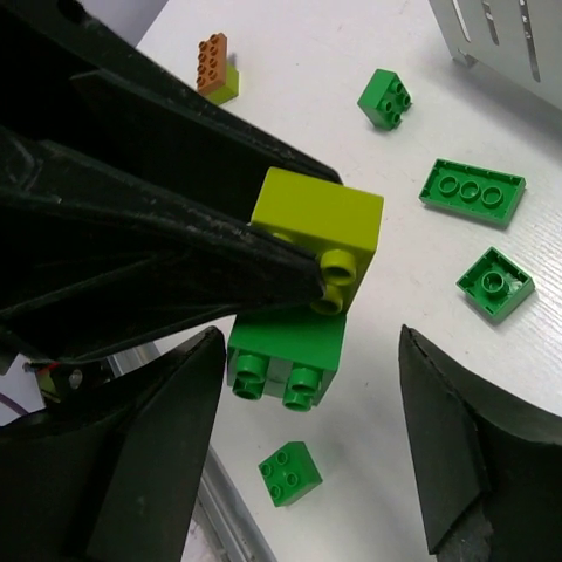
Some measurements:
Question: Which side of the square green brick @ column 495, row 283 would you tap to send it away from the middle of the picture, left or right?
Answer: left

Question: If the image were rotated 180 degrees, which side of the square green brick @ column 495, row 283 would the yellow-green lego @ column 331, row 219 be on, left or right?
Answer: right

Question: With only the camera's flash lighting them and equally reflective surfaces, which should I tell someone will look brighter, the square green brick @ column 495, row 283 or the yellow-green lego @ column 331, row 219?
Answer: the yellow-green lego

